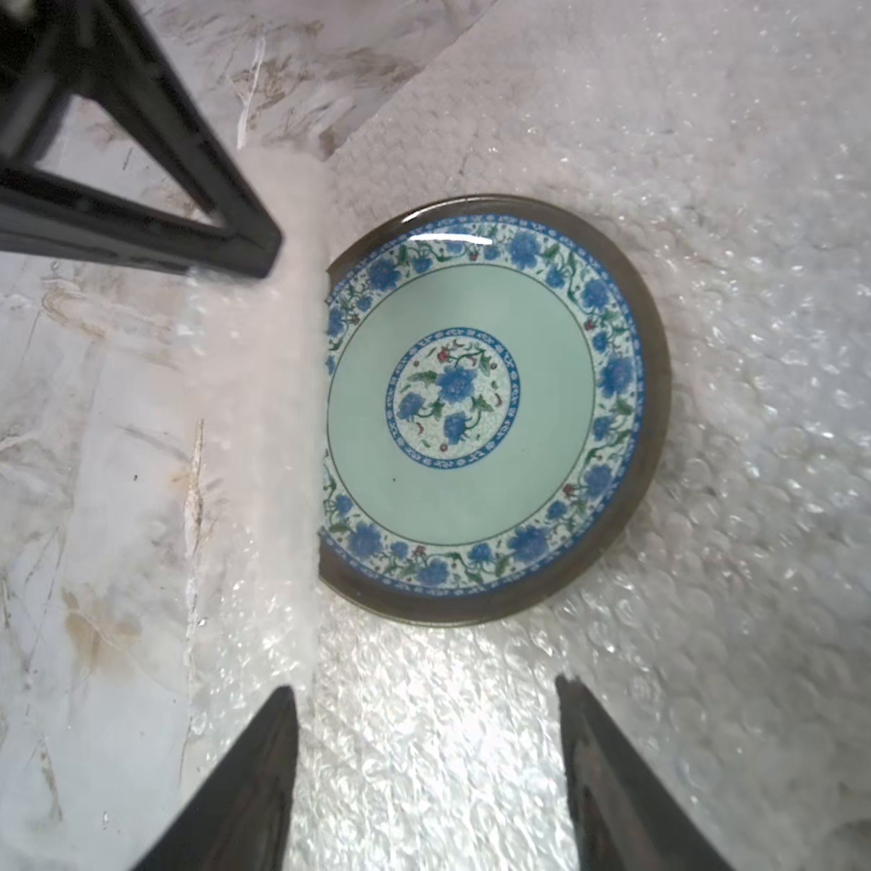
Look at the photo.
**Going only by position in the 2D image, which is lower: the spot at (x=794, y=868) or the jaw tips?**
the spot at (x=794, y=868)

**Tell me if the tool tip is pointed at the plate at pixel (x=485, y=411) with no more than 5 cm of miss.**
yep

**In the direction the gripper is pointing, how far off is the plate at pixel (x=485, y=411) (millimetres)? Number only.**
109

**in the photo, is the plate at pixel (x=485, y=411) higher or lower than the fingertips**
higher

